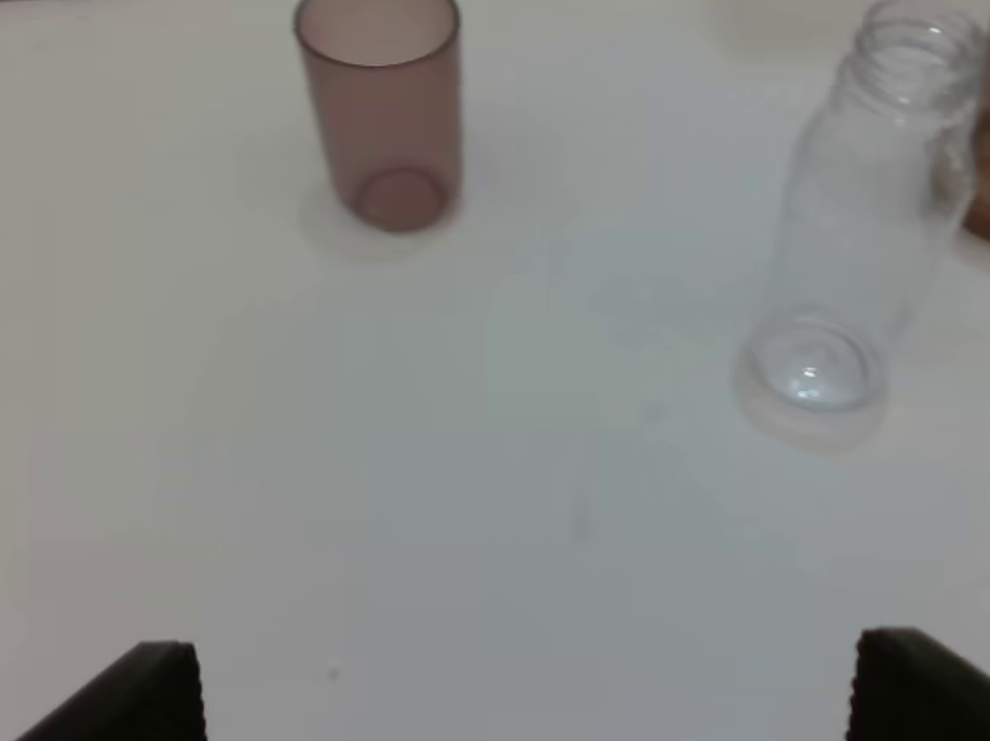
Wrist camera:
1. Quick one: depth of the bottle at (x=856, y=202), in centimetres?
38.6 cm
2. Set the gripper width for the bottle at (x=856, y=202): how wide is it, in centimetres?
6.1 cm
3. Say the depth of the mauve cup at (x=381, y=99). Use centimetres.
45.6 cm
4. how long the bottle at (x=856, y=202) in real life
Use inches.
6.7 in
